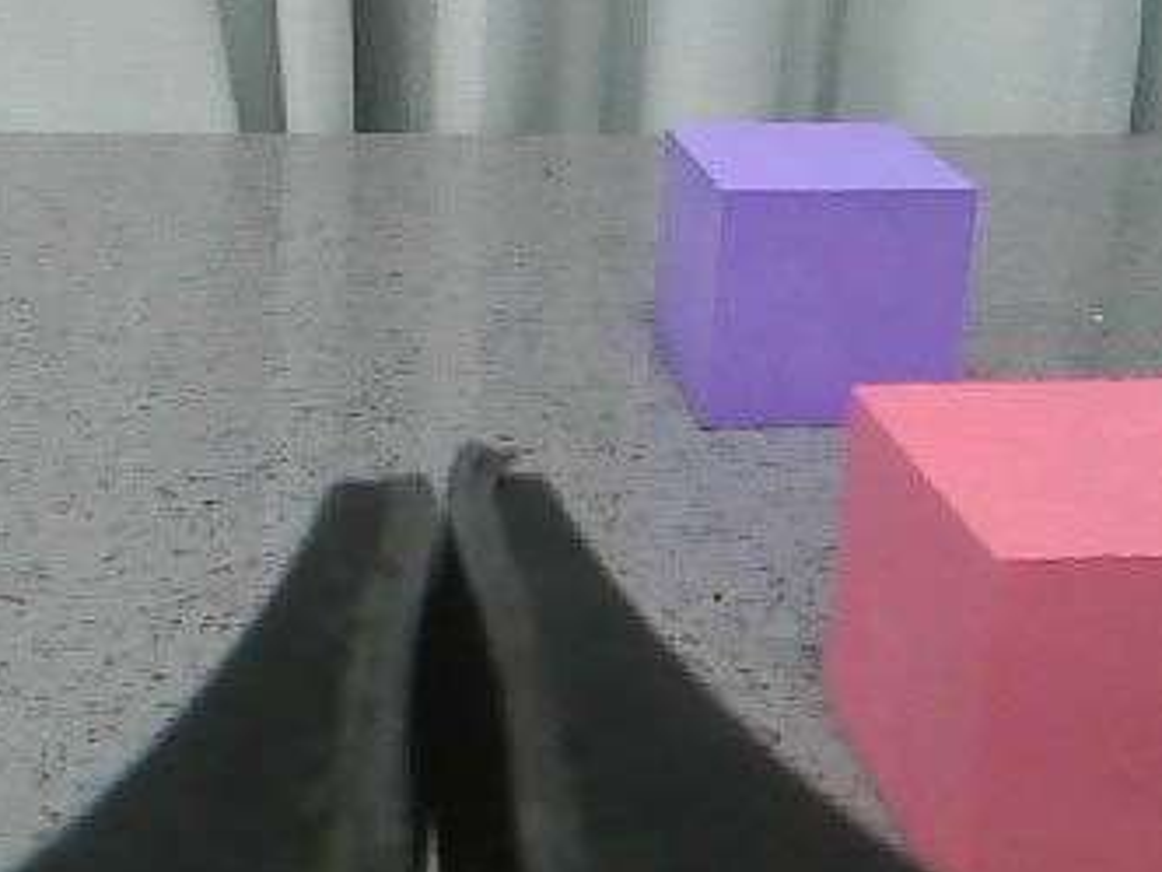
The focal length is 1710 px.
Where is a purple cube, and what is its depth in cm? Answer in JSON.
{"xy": [817, 260], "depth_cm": 39.8}
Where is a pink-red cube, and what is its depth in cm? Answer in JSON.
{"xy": [1111, 653], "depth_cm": 23.7}
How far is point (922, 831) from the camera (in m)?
0.261
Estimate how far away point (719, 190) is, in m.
0.397
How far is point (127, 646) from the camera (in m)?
0.314
